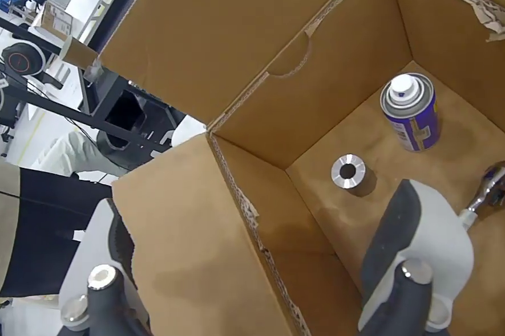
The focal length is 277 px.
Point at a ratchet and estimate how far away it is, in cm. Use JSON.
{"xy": [500, 185], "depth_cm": 24.0}
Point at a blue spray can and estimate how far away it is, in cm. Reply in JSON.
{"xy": [414, 116], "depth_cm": 23.2}
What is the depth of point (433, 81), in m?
0.316
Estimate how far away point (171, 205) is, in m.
0.265
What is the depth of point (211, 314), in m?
0.206
